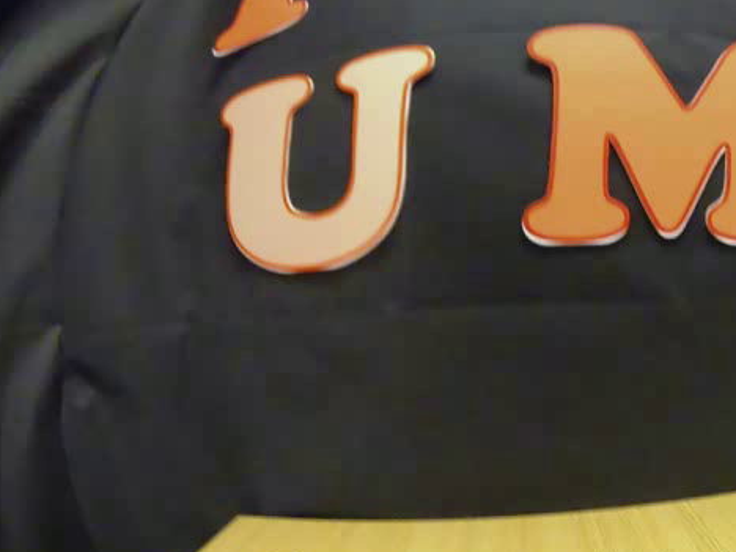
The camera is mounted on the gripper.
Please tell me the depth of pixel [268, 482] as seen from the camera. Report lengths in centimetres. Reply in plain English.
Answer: The depth of pixel [268, 482] is 71.9 centimeters.
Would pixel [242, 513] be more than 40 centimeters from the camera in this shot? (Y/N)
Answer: Y
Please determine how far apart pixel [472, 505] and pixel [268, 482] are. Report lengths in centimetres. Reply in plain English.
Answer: The Euclidean distance from pixel [472, 505] to pixel [268, 482] measures 32.5 centimeters.
